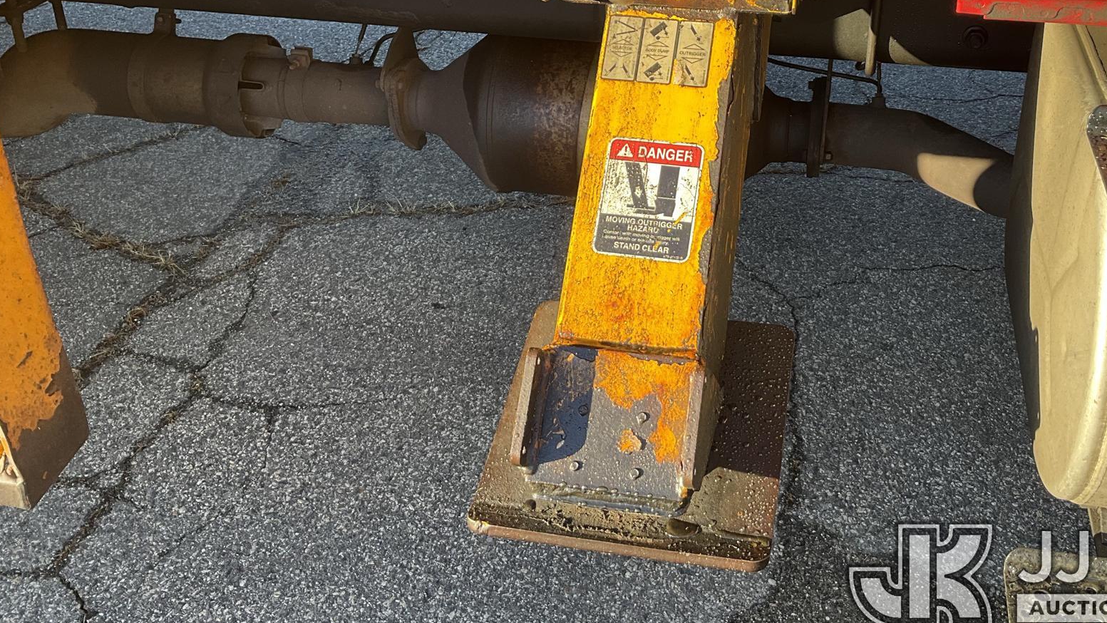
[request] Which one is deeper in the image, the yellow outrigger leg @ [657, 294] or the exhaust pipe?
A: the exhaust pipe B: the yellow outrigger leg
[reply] A
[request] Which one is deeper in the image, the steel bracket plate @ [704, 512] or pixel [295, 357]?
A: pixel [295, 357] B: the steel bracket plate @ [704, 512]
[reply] A
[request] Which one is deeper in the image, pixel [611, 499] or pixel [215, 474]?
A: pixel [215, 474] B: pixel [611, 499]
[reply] A
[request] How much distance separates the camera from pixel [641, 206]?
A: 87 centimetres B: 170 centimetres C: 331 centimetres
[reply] B
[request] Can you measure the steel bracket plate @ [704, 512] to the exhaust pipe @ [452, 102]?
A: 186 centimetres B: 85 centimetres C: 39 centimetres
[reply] B
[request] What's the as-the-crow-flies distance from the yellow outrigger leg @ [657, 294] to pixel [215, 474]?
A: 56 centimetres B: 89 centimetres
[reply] B
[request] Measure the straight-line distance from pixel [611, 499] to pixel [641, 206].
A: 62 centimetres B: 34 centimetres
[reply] B
